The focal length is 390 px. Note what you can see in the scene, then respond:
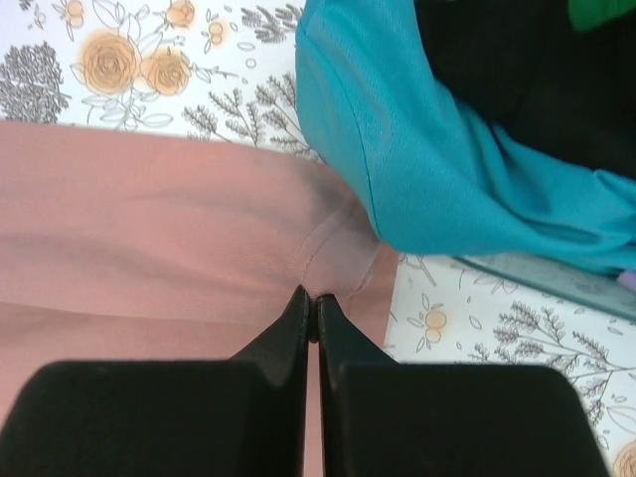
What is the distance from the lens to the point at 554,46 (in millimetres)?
127

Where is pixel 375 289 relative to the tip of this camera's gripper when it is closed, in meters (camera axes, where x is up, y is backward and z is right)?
(-0.010, -0.097, 0.037)

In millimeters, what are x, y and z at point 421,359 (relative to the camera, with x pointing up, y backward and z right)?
(-73, -246, 65)

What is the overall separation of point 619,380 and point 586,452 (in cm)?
27.2

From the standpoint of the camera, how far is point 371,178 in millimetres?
146

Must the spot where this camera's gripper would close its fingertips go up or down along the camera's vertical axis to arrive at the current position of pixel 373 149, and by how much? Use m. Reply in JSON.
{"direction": "up", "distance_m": 0.053}

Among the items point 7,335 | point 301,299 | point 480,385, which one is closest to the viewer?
point 480,385

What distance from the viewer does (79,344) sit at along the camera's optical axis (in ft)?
0.833

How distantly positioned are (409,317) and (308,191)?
10.1 cm

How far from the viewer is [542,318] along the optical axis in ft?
0.782

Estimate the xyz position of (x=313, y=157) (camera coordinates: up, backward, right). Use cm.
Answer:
(5.4, -24.7, -0.3)

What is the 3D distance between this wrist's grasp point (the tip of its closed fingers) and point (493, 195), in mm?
79

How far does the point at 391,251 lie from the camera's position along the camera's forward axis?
245 mm

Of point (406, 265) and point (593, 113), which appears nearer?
point (593, 113)

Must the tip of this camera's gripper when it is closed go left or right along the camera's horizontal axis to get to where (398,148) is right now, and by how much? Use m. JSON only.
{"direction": "right", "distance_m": 0.030}

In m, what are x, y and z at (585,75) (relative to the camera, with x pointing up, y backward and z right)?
(0.054, -0.125, 0.087)

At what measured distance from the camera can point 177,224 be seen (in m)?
0.237

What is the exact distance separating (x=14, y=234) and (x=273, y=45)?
8.04 inches

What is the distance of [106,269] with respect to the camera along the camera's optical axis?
243mm

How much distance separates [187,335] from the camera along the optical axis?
24.6 centimetres

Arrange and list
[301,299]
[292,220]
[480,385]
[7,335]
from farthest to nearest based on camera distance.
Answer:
[7,335] > [292,220] > [301,299] > [480,385]

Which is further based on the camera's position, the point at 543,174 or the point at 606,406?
the point at 606,406

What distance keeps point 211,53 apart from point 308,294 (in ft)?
0.635

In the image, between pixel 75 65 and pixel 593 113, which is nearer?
pixel 593 113

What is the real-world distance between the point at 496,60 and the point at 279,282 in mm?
155

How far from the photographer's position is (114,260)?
24.2cm
